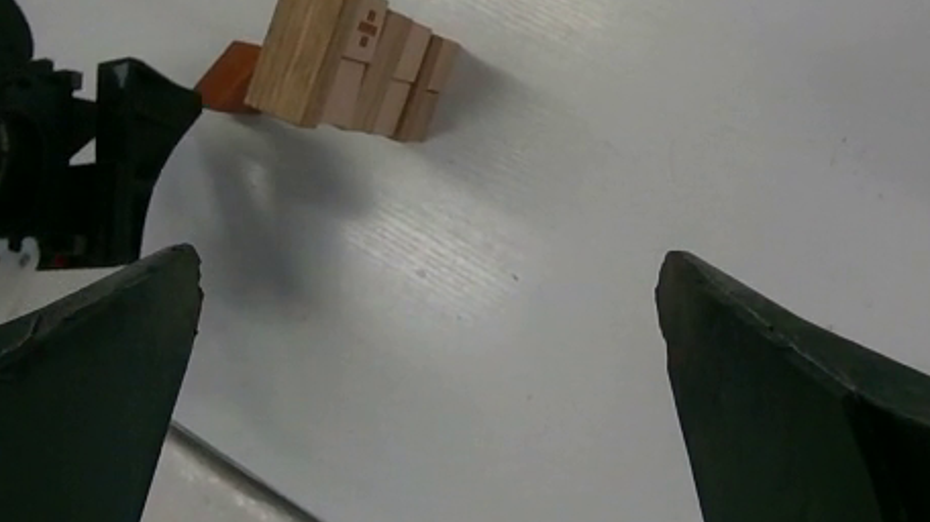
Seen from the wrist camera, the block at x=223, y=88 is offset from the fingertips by 13 centimetres to the left.
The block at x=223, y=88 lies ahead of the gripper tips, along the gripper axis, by 26 centimetres.
